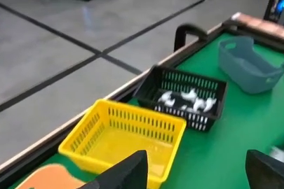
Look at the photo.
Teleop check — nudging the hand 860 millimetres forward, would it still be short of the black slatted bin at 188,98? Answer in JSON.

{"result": false}

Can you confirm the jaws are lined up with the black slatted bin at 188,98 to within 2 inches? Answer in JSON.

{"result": false}

